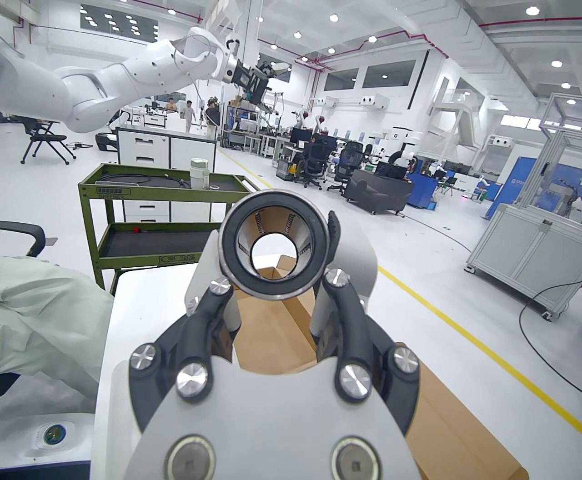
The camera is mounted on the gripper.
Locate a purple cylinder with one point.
No purple cylinder visible

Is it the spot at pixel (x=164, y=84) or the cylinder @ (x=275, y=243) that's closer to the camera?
The spot at pixel (x=164, y=84)

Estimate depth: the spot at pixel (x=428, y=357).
About 132 cm

